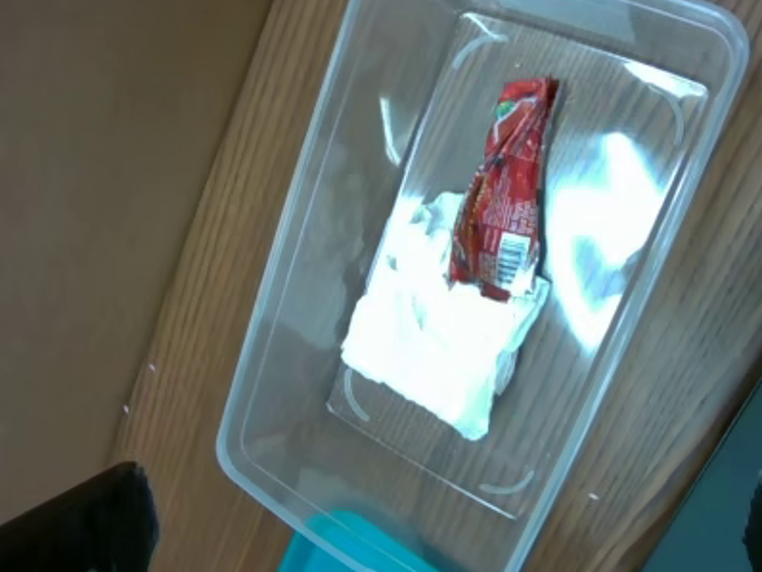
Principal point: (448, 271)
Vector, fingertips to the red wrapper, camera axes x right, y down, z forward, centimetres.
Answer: 2.7, -4.3, 26.2
